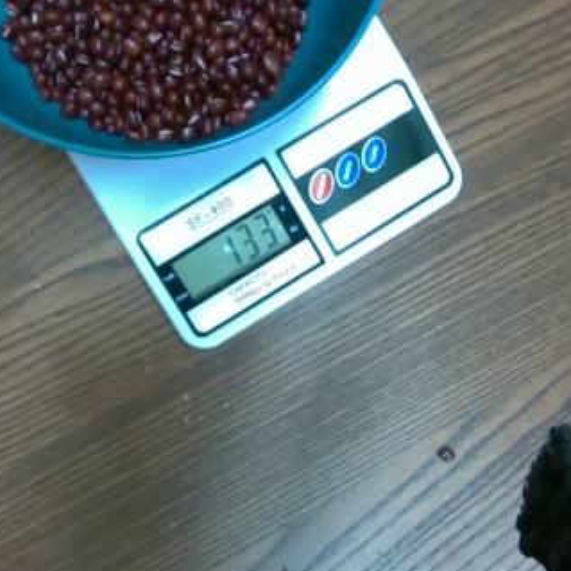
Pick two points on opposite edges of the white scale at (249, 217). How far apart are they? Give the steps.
Physical size ≈ 15.2 cm
Opposite edges: (131, 257), (416, 86)
Size in pixels = √((416 - 131)² + (257 - 86)²) = 332 px
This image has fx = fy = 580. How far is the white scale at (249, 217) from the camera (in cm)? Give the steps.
Distance = focal length · physical size / size in pixels = 580 · 15.2 / 332 = 26.6 cm
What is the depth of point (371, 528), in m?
0.28
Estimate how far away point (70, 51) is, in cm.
22.5
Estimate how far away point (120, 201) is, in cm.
25.6
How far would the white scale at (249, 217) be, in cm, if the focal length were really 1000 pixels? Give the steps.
Distance = focal length · physical size / size in pixels = 1000 · 15.2 / 332 = 45.8 cm
